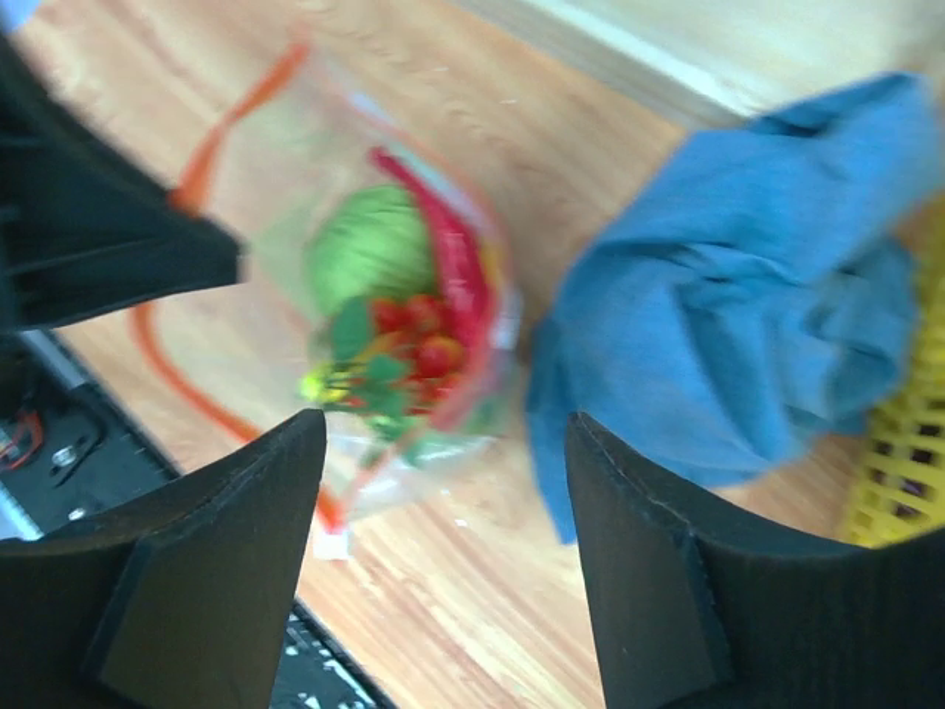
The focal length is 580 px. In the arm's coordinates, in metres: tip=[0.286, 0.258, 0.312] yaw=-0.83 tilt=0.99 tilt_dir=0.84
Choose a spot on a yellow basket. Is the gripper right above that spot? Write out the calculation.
Yellow basket: at (897, 494)
Spot straight below the gripper: (514, 419)
Offset right in the picture ≈ 0.226 m
Offset up in the picture ≈ -0.042 m
Picture right, in the arm's axes = (cos(yaw), sin(yaw)) = (cos(-0.83), sin(-0.83)) = (0.675, -0.738)
Picture up, in the arm's axes = (-sin(yaw), cos(yaw)) = (0.738, 0.675)
Move = offset right · picture right + offset up · picture up = 0.226 · (0.675, -0.738) + (-0.042) · (0.738, 0.675) = (0.122, -0.195) m
Goal = tip + move = (0.286, 0.258) + (0.122, -0.195) = (0.408, 0.063) m
Distance to move = √(0.122² + (-0.195)²) = 0.230 m
Lined up (within 0.02 m)? 0.230 ≥ 0.02, so no
